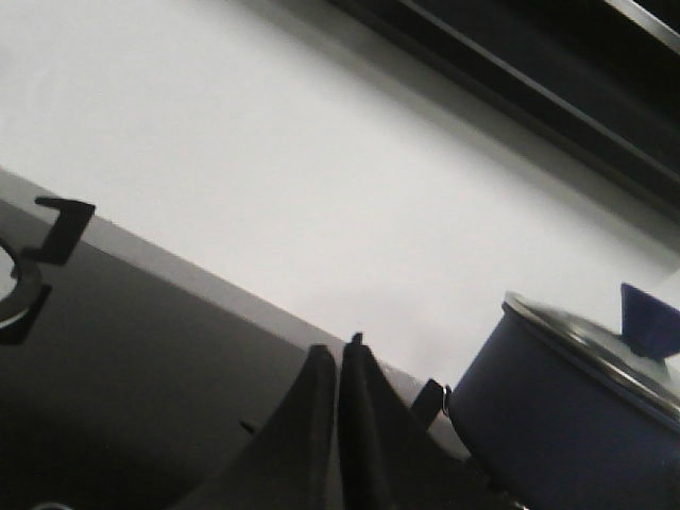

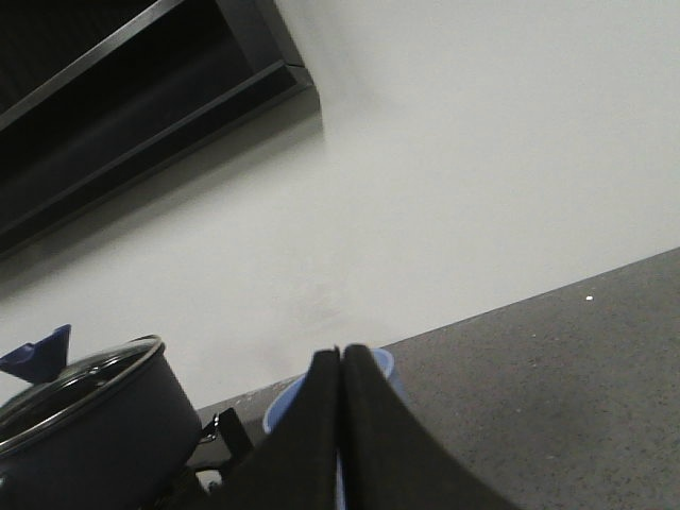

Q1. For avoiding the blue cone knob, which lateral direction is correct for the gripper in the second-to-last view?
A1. Left

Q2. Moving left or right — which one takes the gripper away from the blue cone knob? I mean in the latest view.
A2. Right

